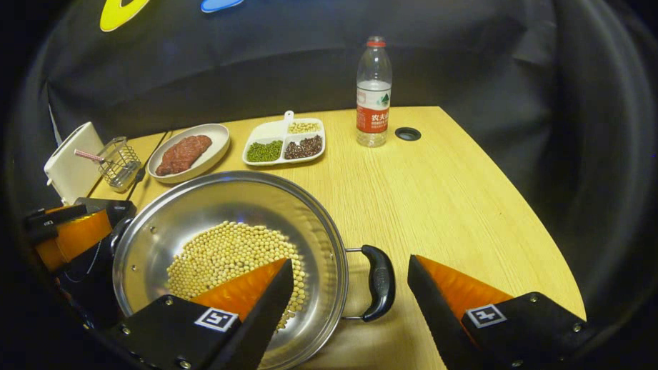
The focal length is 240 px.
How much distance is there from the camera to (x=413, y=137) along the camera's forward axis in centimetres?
42.9

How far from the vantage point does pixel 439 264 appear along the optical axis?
125 millimetres

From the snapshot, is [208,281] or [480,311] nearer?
[480,311]

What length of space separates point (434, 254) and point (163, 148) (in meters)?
0.590

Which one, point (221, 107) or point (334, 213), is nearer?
point (334, 213)

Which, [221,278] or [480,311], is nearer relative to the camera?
[480,311]

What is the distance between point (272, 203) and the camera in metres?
0.264

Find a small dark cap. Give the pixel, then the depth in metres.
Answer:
[409,133], 0.442 metres

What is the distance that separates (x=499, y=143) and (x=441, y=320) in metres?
0.679

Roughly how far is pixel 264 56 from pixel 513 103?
0.676 metres

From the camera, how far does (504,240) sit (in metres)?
0.231

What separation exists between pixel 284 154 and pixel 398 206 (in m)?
0.226

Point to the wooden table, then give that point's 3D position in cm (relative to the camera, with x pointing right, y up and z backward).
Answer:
(431, 191), at (15.2, -1.3, -31.6)

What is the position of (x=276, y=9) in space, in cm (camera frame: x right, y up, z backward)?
(-12.5, 41.5, -33.9)

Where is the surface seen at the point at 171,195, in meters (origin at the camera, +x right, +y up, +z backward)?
(-0.212, -0.020, -0.254)

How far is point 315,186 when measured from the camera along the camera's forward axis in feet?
1.153

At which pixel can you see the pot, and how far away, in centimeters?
(231, 256), 24.6 centimeters

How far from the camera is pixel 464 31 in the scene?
0.352 meters

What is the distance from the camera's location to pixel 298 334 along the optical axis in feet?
0.553

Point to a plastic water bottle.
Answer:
(374, 91)

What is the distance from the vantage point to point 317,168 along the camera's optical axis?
38.6 cm
